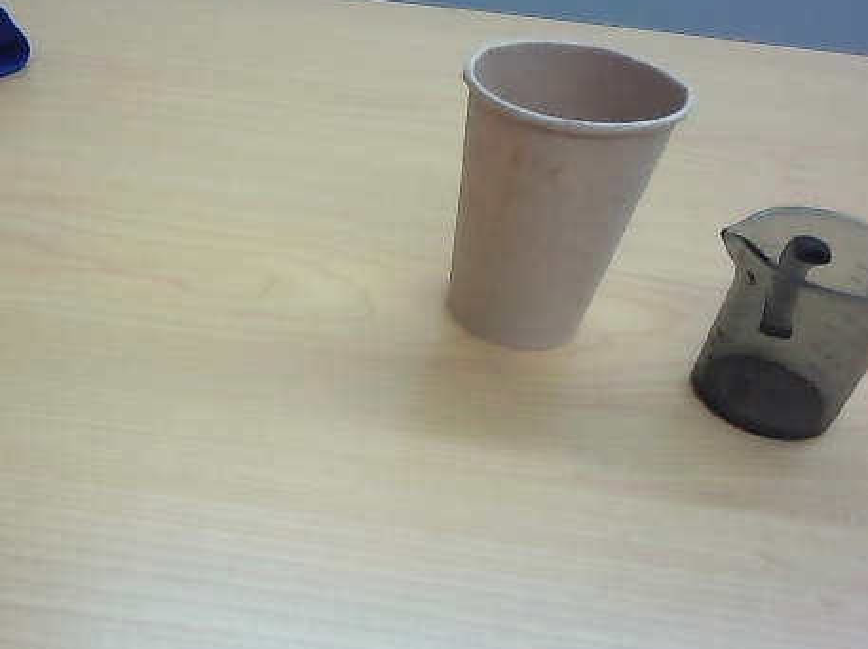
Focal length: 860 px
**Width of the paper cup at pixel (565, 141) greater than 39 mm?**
Yep.

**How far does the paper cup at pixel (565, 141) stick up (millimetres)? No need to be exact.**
93

